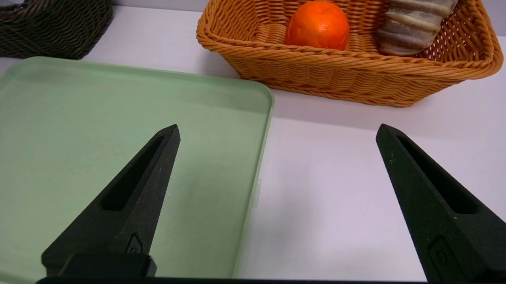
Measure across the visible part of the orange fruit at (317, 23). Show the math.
Actual span ≈ 6.7 cm
Opposite edges: (290, 21), (349, 26)
Span in pixels = √((349 - 290)² + (26 - 21)²) = 59 px
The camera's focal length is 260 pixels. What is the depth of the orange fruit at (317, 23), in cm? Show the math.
Depth = focal length · actual span / span in pixels = 260 · 6.7 / 59 = 29.5 cm
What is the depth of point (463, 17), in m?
0.275
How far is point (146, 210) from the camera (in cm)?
8.2
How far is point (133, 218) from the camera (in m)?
0.073
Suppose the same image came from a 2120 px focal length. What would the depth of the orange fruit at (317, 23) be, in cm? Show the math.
Depth = focal length · actual span / span in pixels = 2120 · 6.7 / 59 = 240.7 cm
